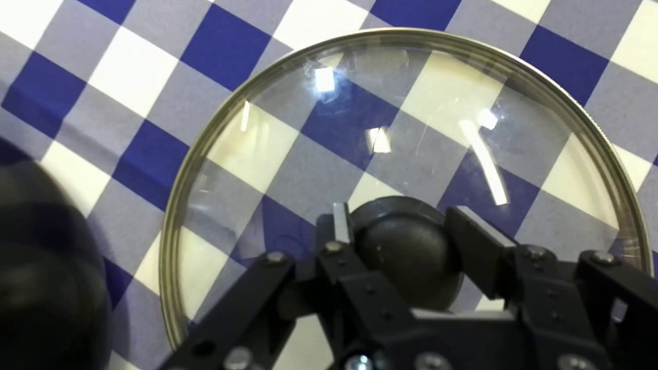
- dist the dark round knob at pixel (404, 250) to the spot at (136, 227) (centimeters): 16.0
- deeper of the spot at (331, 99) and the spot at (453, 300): spot at (331, 99)
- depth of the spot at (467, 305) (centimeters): 20.3
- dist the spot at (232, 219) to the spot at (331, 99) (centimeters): 8.8
